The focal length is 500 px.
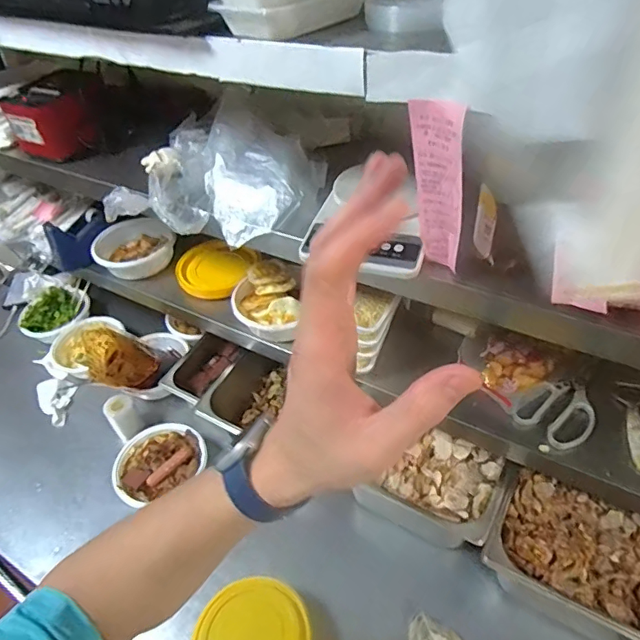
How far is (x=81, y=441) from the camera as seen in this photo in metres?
1.104

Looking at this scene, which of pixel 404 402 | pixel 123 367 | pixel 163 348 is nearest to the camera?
pixel 404 402

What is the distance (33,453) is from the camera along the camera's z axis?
3.583 feet

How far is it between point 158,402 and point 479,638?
78.0cm

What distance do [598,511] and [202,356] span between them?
807mm

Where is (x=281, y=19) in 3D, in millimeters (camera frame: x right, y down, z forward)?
(-38, -294, 492)

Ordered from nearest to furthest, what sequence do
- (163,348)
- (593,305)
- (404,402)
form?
(404,402) → (593,305) → (163,348)

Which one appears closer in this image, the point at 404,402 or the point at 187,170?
the point at 404,402

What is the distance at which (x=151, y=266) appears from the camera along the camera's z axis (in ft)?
3.539

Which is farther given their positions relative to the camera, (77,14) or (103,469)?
(103,469)

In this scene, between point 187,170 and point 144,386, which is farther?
point 144,386

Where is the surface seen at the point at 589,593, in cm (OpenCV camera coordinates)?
(36.5, 36.9, 68.2)

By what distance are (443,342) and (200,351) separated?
541 mm

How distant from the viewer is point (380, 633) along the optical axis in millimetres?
811

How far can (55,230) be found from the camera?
1.110 metres

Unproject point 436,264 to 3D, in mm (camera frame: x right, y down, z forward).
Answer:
(143, -68, 619)

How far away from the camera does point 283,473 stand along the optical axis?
0.274 meters

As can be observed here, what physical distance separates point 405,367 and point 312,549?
0.358 m

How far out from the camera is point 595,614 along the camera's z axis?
0.641 m

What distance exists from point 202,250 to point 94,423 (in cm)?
45.7

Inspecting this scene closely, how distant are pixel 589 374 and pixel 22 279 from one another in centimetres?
140.3

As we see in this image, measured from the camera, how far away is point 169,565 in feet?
1.098

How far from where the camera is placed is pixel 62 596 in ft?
1.151
